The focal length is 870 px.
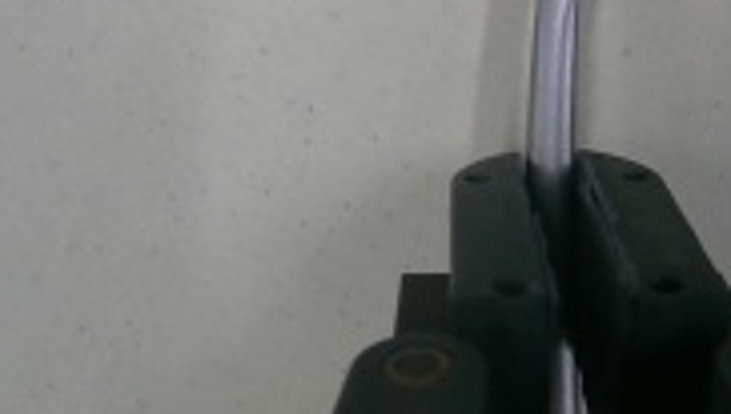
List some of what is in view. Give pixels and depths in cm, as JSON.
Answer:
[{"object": "beige tray", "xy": [26, 86], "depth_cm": 11.8}]

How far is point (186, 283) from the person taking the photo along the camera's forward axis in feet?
0.400

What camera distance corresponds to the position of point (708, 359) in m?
0.068

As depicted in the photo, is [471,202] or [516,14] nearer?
[471,202]

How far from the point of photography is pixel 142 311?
124mm

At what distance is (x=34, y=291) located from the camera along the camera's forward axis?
4.91 inches

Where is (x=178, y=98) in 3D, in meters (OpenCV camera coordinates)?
(-0.024, -0.014, 0.116)

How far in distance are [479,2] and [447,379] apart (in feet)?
0.196

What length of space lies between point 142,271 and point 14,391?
2.6 cm

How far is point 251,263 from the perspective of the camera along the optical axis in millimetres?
120

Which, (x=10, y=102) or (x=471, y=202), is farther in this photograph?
(x=10, y=102)

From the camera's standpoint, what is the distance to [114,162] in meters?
0.119

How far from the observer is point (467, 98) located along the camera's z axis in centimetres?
11.2

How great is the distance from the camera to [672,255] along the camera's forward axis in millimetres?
73

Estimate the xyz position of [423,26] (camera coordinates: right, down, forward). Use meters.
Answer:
(0.008, -0.023, 0.111)

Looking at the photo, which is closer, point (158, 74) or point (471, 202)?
point (471, 202)

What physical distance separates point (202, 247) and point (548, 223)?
4.8 cm
